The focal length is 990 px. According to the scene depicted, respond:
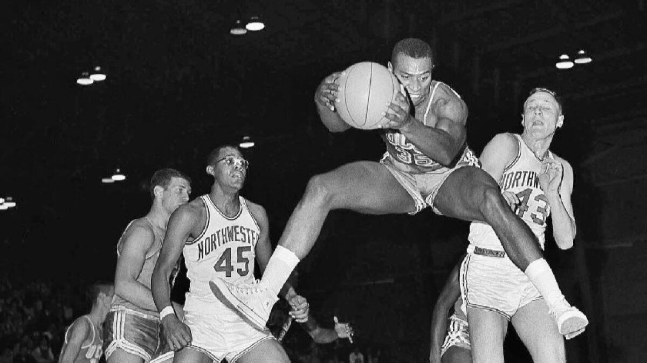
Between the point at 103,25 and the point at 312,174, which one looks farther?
the point at 312,174

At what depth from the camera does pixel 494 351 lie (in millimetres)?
4707

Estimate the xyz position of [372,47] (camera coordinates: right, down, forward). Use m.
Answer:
(0.54, -1.48, 10.86)

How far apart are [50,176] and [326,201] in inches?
367

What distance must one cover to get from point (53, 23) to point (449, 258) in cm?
581

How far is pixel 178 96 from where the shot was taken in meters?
11.9

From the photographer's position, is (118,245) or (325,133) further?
(325,133)

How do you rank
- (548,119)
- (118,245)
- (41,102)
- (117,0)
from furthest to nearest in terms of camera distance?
(41,102), (117,0), (118,245), (548,119)

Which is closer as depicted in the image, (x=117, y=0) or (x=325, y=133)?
(x=117, y=0)

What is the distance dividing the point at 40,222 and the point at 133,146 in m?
1.70

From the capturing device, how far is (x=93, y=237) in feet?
43.1

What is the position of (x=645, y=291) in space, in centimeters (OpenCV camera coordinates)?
(403, 138, 1231)

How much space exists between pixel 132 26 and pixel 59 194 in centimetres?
376

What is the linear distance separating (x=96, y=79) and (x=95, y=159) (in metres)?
1.84

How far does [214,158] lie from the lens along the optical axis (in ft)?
19.5

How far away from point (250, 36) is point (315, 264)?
11.7 feet

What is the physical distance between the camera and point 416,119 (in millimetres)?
4043

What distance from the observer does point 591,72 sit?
12.2 meters

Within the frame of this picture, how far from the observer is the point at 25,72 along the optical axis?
432 inches

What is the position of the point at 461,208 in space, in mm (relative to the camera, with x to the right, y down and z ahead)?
(615, 119, 4398)

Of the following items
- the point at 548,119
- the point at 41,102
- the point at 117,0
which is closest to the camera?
the point at 548,119

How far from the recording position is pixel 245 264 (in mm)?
5730

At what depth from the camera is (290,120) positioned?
42.7 feet
